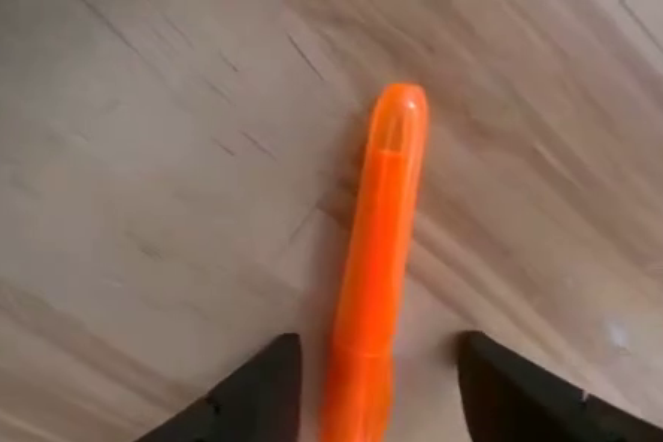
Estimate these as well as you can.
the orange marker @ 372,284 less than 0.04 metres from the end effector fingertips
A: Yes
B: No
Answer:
A: Yes
